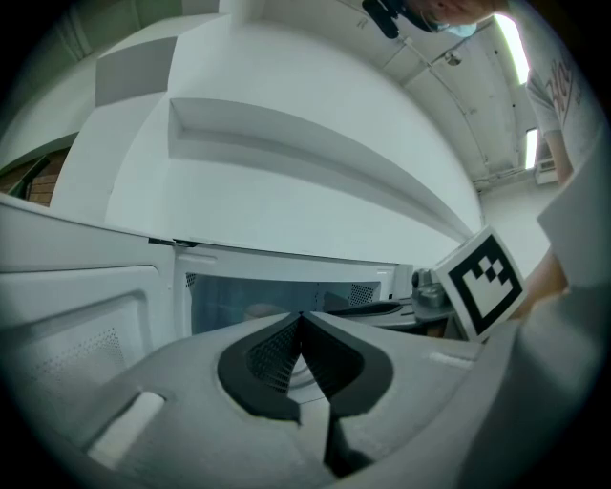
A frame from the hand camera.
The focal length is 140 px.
### How far does the surface at 371,169 lie from the point of view of this shot? Roughly is fine. Spell it out.
sixty-six centimetres

### camera to the surface at 417,242 distance pls
Roughly is fine. Spell it out.
eighty-six centimetres

### Looking at this photo, is the surface at 365,197 or the surface at 317,264 farther from where the picture was taken?
the surface at 365,197

### The surface at 279,244 vs the surface at 173,268: is the first one farther from the camera? (yes/no)
yes

### What is the depth value of the surface at 282,235? Roughly is fine. Spell it out.
fifty-three centimetres

